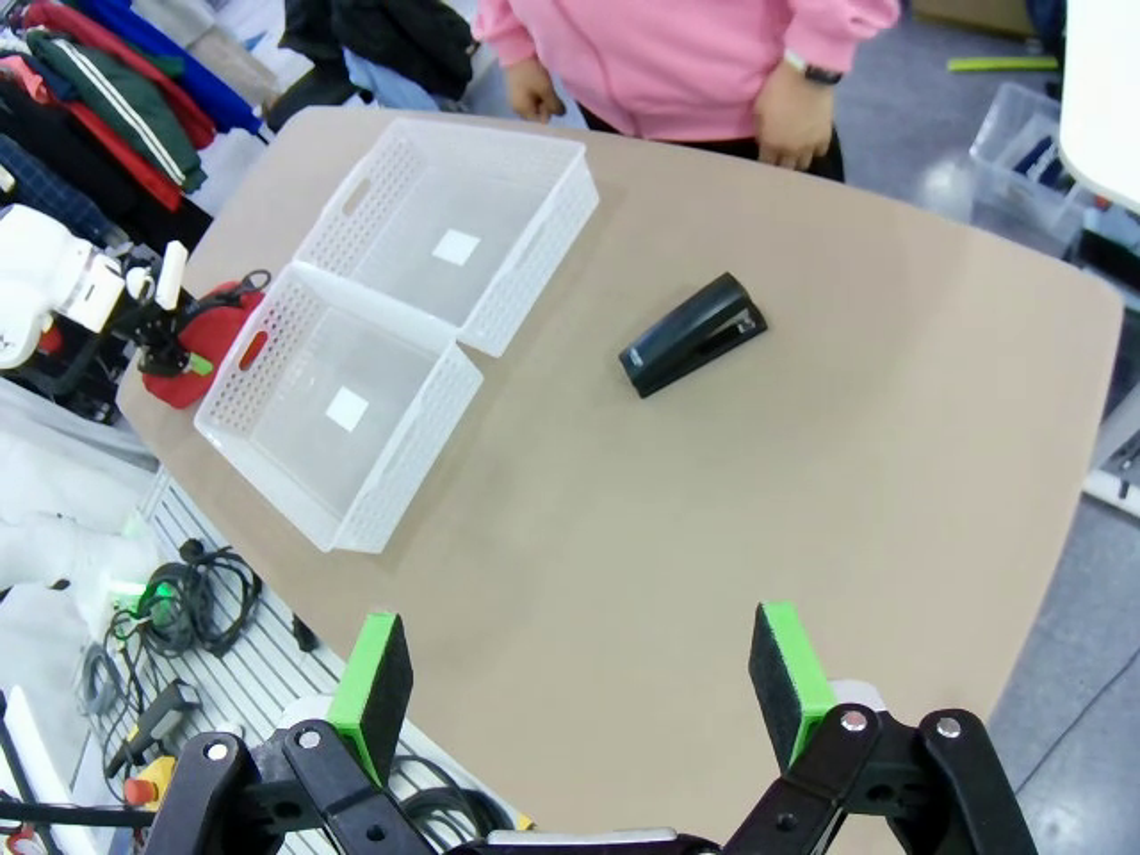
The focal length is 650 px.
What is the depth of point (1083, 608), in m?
1.04
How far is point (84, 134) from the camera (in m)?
1.30
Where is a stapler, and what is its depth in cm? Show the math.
Location: (695, 332)
Edges: (626, 372), (750, 298)
Size in pixels = sqrt((750 - 626)^2 + (372 - 298)^2) = 144 px
True size ≈ 11.1 cm
Depth = focal length * true size / size in pixels = 650 * 11.1 / 144 = 50.1 cm
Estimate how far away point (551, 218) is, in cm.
55.8
